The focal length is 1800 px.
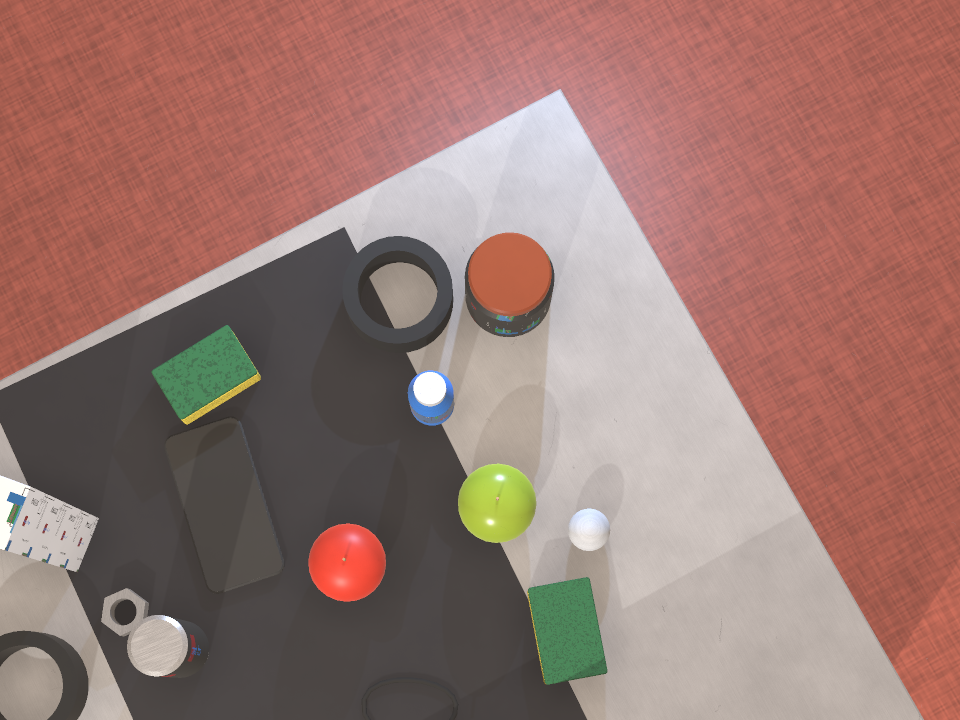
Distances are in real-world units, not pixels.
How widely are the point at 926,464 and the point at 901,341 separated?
0.584 feet

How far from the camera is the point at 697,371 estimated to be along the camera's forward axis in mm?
1743

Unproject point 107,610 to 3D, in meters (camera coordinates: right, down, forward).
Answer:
(-0.348, 0.234, 1.680)

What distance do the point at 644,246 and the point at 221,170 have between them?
1.003m

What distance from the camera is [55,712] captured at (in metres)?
1.636

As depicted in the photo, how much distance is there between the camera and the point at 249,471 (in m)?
1.716

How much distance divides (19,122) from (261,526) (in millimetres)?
1133

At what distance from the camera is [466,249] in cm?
176.5

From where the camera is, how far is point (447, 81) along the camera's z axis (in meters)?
2.623

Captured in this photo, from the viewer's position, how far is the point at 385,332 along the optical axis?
5.578 feet

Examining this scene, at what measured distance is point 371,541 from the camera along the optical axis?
1.659 meters

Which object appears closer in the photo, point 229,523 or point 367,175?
point 229,523

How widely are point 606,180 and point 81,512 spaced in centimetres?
59.8

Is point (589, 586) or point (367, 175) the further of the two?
point (367, 175)

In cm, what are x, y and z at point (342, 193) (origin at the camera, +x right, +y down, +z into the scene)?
(-19.8, -24.0, 259.2)

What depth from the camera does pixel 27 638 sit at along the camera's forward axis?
1.648 m

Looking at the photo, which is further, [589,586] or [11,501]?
[589,586]
